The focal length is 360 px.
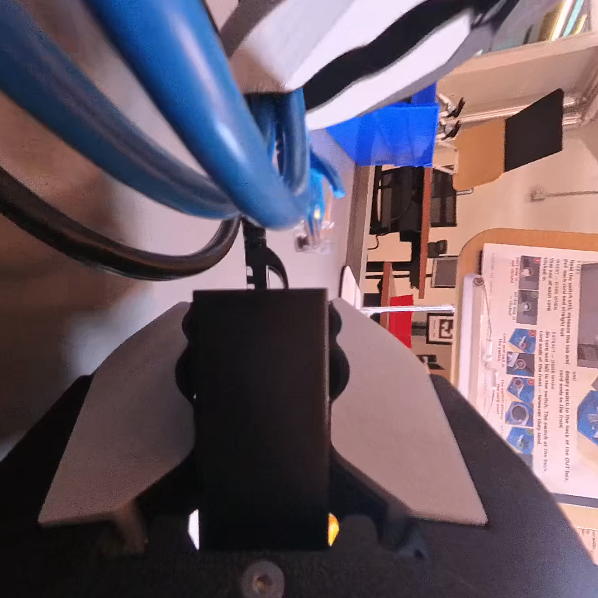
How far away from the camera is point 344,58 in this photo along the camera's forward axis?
117mm

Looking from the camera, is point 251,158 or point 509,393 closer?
point 251,158

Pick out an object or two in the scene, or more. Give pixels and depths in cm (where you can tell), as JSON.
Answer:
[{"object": "blue plug", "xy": [317, 204]}, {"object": "chair", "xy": [510, 139], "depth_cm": 200.9}, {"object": "switch", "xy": [259, 411], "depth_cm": 6.1}, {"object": "blue bin", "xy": [388, 139], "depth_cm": 41.2}, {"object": "instruction sheet", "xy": [581, 364], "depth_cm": 45.4}]

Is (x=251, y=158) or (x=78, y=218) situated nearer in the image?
(x=251, y=158)

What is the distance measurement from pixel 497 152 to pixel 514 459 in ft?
7.579

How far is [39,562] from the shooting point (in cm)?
4.8

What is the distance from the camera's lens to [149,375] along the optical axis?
87 millimetres

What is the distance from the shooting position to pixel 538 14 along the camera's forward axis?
0.149 metres

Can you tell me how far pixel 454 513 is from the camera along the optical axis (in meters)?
0.062

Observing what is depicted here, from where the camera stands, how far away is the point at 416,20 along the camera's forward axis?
11.8 centimetres

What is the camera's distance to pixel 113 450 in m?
0.067

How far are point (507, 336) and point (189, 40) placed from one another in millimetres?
495

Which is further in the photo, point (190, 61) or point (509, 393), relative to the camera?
point (509, 393)

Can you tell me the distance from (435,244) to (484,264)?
5.119 feet

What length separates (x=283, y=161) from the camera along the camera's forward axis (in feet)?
0.301

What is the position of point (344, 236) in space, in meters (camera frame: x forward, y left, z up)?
(0.506, -0.057, 0.080)

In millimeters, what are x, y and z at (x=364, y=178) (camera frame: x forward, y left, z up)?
(647, -105, 198)

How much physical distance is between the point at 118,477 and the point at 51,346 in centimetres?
5.4
